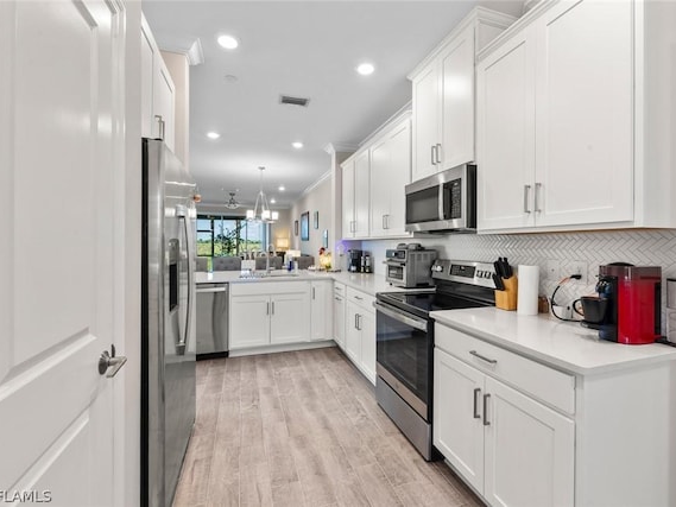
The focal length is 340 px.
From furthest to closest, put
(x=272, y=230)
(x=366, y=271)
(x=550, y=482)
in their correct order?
1. (x=272, y=230)
2. (x=366, y=271)
3. (x=550, y=482)

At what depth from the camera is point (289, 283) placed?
13.2 feet

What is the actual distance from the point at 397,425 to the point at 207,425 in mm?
1324

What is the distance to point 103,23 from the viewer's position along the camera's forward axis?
1080 mm

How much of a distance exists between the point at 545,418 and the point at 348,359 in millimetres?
2708

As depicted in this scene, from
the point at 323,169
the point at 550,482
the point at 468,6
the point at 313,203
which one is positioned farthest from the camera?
the point at 313,203

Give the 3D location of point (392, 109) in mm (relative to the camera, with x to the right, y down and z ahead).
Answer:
(572, -1494, 3534)

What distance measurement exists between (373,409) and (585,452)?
1721 mm

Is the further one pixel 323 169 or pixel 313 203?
pixel 313 203

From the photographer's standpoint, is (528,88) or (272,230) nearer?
(528,88)

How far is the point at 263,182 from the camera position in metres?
7.83

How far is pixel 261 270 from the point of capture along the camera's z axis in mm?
5131

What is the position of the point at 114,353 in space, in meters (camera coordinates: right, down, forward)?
(-0.73, 0.33, 1.14)

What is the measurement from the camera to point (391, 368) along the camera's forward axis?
2.43 m

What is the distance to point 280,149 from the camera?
5091mm

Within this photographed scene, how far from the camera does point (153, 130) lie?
2.00 m

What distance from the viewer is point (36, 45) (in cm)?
73

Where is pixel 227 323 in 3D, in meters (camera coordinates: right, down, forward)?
(-1.21, 0.77, 3.81)

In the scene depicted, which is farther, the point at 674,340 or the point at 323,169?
the point at 323,169

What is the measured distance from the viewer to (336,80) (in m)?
2.90

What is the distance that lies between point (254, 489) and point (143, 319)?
1.09 m

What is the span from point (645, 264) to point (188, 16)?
9.14ft

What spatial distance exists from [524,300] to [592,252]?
0.40 metres
